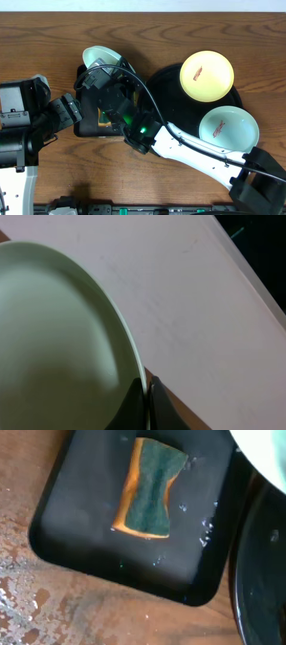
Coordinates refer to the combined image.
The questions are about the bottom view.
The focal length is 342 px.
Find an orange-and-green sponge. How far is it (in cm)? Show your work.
Pixel: (153, 491)
Edges: (138, 536), (163, 444)
Span in the image = √((163 - 138)² + (536 - 444)²) = 95 px
Real span ≈ 9.1 cm
Depth = focal length × real span / span in the image = 342 × 9.1 / 95 = 32.8 cm
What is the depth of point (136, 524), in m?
0.32
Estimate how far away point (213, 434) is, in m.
0.38
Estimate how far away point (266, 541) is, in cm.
39.3
